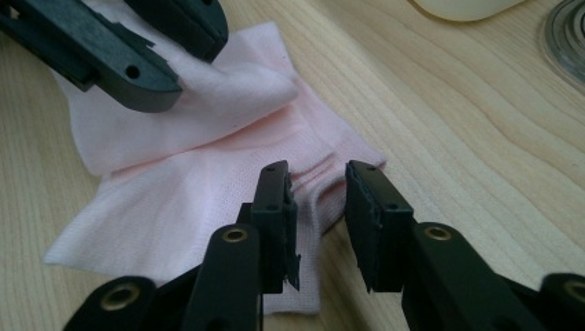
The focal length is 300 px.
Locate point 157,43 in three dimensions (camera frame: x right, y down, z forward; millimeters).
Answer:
(-40, -36, 89)

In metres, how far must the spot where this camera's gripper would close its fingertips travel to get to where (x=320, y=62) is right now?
0.063

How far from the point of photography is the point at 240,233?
0.207 ft

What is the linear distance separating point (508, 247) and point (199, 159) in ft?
0.367

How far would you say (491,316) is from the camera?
44mm

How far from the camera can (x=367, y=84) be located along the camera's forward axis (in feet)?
0.443

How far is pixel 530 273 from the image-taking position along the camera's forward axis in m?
0.100

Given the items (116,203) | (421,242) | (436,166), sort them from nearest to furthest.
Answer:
(421,242), (116,203), (436,166)

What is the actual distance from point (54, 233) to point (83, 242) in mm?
42

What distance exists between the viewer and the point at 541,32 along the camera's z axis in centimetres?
14.1

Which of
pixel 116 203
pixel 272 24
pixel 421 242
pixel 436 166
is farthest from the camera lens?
pixel 272 24

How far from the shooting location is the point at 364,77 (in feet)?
0.449

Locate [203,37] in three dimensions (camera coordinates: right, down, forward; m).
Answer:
(-0.026, -0.037, 0.087)

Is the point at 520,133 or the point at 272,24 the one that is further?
the point at 272,24

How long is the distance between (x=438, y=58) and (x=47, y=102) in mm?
186

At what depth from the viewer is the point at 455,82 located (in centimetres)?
13.3

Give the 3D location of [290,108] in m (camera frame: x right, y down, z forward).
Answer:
(-0.001, -0.022, 0.118)

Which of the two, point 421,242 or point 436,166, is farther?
point 436,166

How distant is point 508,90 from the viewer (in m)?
0.130

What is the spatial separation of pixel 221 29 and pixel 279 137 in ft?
0.131

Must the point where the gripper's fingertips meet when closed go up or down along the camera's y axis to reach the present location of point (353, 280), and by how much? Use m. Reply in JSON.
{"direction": "down", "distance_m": 0.033}

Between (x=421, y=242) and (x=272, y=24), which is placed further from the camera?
(x=272, y=24)

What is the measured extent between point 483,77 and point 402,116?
0.141 ft

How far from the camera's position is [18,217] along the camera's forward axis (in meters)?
0.119

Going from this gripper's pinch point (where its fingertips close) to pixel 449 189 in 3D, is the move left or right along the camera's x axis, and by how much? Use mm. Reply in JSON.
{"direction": "right", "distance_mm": 51}

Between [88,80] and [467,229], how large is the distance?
12.5cm

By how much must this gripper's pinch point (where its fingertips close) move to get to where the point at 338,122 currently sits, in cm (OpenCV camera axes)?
(1.1, -2.5, 1.3)
